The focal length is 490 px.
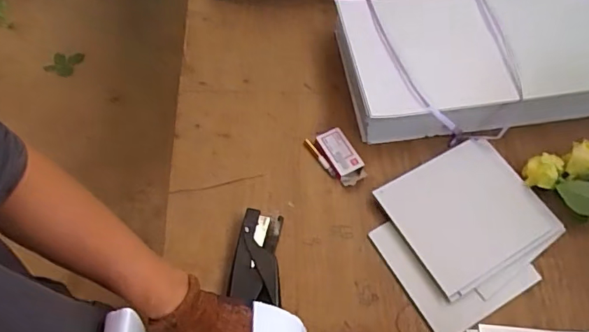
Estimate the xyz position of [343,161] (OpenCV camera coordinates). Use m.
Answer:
(0.067, -0.006, 0.669)

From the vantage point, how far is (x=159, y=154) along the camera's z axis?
1769 mm

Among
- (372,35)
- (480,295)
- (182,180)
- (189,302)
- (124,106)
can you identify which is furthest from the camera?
(124,106)

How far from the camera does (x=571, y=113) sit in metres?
0.71

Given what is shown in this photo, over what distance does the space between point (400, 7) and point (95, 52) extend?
5.309 feet

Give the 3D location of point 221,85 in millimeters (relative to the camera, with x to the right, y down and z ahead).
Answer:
(-112, -124, 749)

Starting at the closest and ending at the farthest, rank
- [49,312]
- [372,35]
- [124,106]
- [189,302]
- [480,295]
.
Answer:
[49,312] → [189,302] → [480,295] → [372,35] → [124,106]

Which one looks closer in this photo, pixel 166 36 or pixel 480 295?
pixel 480 295

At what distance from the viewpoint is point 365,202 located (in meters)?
0.66

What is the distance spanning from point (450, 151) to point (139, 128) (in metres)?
1.39

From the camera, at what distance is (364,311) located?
582mm

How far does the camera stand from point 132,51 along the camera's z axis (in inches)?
78.98

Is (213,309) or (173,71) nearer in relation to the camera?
(213,309)

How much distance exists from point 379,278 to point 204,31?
19.10 inches

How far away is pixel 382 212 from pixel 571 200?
0.789 feet

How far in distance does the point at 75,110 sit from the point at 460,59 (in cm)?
156.0

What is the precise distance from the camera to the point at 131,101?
187.4cm

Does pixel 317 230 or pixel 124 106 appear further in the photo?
pixel 124 106

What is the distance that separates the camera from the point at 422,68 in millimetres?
796

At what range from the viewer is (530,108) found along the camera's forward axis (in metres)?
0.68

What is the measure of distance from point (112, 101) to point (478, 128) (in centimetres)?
152.7

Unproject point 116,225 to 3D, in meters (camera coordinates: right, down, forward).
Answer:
(-0.168, 0.056, 0.463)

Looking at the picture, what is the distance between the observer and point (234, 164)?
685 mm
